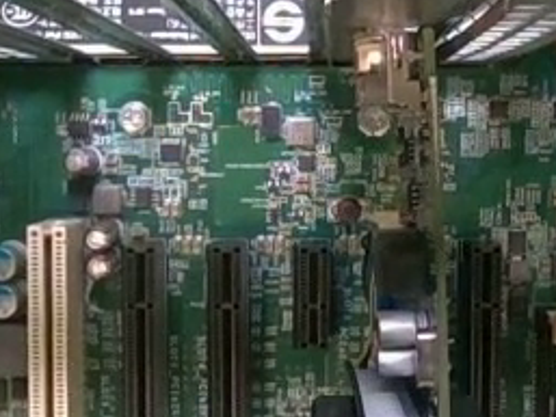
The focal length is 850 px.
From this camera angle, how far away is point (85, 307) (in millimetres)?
212

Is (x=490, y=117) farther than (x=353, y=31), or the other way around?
(x=490, y=117)

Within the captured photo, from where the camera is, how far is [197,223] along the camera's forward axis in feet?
0.694

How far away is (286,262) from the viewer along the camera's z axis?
8.32 inches

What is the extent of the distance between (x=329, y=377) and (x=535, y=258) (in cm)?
5.9

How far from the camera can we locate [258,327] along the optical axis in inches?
8.37

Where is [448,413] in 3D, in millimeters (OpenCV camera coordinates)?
(27, 33, 136)

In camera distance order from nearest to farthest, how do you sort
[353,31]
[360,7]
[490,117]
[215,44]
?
[360,7], [353,31], [215,44], [490,117]

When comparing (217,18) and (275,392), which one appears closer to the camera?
(217,18)

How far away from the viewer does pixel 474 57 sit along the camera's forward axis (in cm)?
17.5

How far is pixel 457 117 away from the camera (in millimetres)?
207

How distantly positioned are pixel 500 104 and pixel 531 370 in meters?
0.066

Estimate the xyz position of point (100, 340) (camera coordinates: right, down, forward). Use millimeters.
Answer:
(-43, 32, 214)

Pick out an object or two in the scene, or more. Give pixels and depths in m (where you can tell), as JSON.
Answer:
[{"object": "motherboard", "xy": [228, 178], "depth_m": 0.210}, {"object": "gpu", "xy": [392, 351]}]

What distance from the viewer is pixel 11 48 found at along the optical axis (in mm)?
178

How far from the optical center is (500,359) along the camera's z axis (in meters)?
0.208

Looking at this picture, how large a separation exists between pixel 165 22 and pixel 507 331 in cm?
11.7
